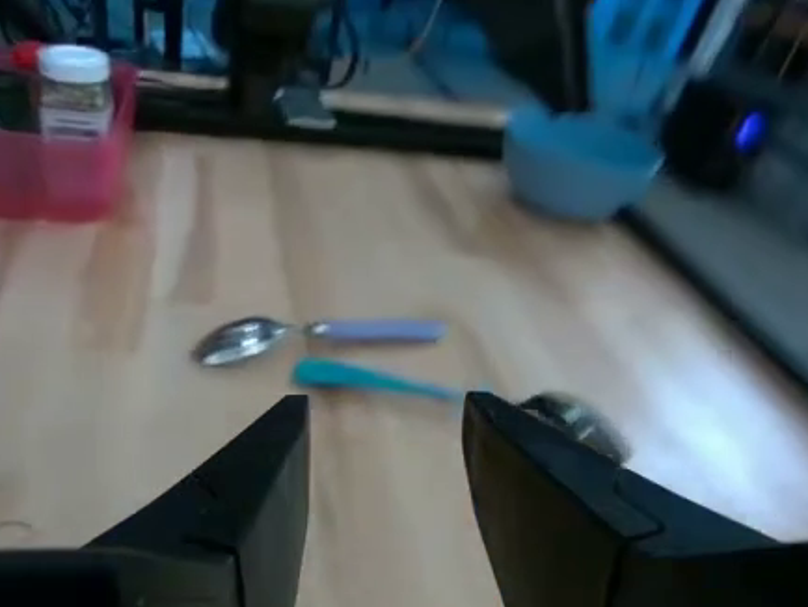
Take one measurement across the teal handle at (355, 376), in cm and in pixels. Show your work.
Actual span: about 9.1 cm
Edge pixels: (293, 370), (439, 385)
Apparent span = sqrt((439 - 293)^2 + (385 - 370)^2) = 147 px
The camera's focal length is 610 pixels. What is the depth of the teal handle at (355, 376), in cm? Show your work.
Depth = focal length * actual span / apparent span = 610 * 9.1 / 147 = 37.8 cm
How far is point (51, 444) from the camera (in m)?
0.292
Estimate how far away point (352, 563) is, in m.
0.270
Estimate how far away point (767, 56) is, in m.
3.129
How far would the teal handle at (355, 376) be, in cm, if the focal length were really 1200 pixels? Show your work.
Depth = focal length * actual span / apparent span = 1200 * 9.1 / 147 = 74.3 cm
